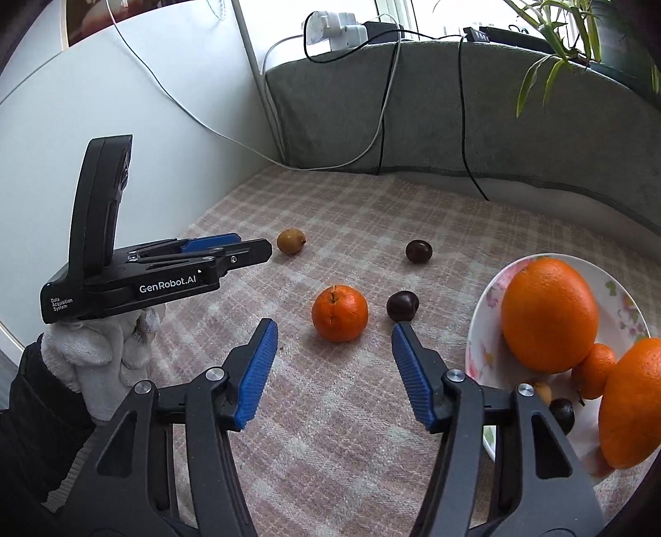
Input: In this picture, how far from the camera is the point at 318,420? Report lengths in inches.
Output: ~5.5 inches
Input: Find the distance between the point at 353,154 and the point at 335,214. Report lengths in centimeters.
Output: ~14.0 centimeters
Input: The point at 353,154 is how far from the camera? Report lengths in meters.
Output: ~0.381 meters
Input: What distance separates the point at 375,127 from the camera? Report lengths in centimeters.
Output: ~32.5 centimeters
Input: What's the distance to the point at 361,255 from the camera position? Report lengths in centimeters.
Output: ~24.7 centimeters
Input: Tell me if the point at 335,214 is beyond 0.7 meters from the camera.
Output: No
